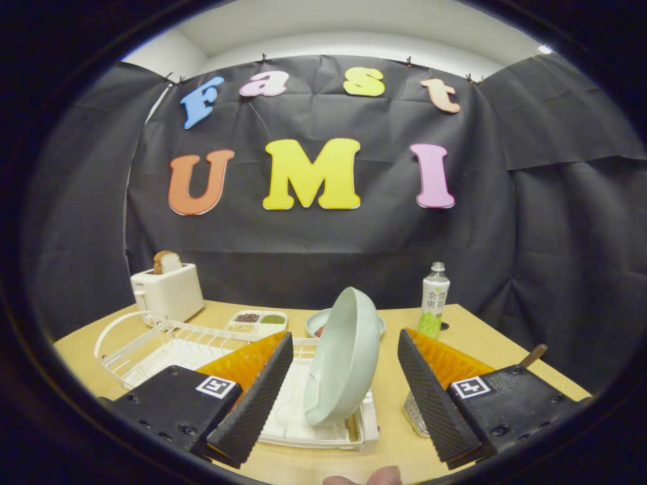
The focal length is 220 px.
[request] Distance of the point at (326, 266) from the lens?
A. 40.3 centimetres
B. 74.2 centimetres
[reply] B
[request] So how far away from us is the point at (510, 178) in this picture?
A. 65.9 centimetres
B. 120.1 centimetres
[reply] A
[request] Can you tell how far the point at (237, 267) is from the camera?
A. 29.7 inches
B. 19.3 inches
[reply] A
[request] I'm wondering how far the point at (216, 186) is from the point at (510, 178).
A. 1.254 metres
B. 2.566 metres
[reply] A
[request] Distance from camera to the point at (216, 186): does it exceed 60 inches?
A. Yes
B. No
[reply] B
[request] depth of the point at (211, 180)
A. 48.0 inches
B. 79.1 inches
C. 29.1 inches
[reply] C
